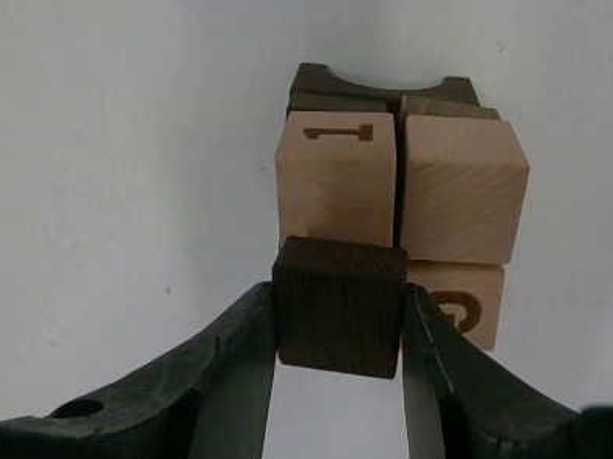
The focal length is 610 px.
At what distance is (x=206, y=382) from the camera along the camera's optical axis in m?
0.086

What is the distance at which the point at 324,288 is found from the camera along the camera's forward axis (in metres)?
0.136

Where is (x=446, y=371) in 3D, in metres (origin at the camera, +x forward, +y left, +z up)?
(0.088, -0.020, -0.021)

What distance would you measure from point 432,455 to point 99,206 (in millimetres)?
202

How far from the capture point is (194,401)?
0.261 ft

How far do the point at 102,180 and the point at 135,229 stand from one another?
24 mm

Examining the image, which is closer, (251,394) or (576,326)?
(251,394)

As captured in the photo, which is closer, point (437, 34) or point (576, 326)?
point (437, 34)

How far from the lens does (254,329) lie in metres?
0.118

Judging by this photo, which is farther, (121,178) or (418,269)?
(121,178)

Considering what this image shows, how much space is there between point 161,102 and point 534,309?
174 millimetres

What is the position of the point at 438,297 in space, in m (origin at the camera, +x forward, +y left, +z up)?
(0.167, -0.037, -0.019)

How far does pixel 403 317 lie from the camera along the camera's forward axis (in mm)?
136

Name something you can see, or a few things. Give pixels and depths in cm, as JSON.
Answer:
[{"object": "dark brown block", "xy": [338, 303], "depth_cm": 13.7}]

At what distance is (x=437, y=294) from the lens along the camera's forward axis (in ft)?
0.545

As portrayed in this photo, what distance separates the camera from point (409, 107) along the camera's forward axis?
0.571 ft

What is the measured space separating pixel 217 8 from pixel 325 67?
0.041 meters

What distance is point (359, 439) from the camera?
0.311 m
